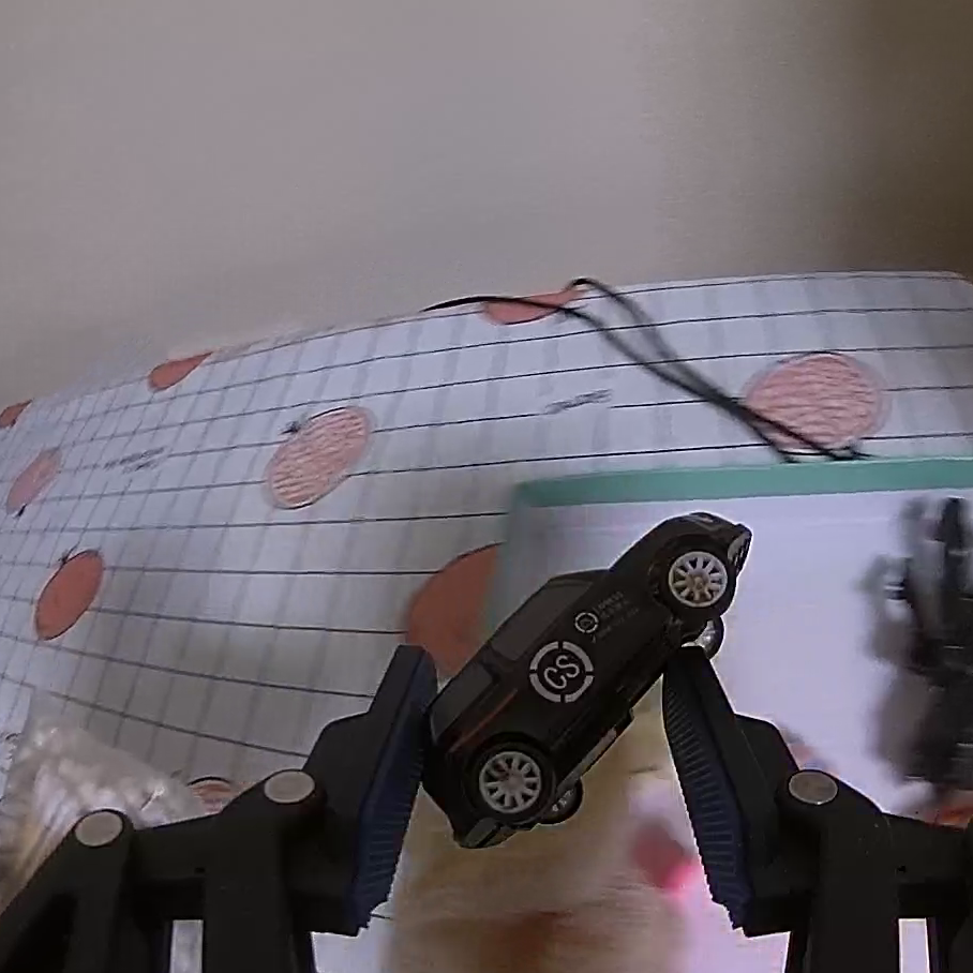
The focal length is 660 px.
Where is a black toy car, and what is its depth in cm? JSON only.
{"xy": [557, 679], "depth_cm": 10.2}
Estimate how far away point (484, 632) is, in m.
0.26
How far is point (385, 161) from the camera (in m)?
0.39
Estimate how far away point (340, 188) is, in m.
0.41
